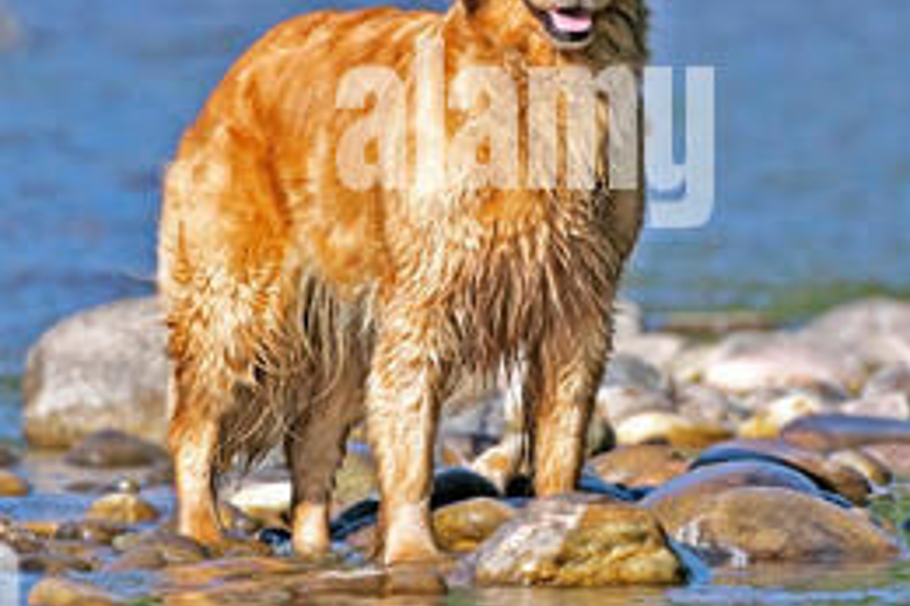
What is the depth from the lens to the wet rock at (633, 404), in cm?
1143.8
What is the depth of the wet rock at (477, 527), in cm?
950.8
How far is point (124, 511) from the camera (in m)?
10.047
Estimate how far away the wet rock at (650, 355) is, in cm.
1259.4
